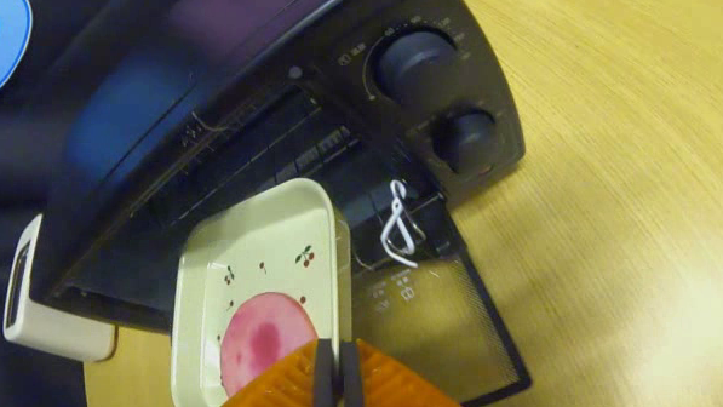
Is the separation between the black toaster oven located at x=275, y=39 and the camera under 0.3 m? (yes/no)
Yes.
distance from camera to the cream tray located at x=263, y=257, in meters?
0.206 m.
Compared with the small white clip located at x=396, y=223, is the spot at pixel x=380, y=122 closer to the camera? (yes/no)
Yes.
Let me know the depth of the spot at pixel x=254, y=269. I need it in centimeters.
20.6 cm.
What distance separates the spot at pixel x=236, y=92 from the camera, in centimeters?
14.4 cm.
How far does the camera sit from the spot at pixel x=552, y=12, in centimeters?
31.1 cm.
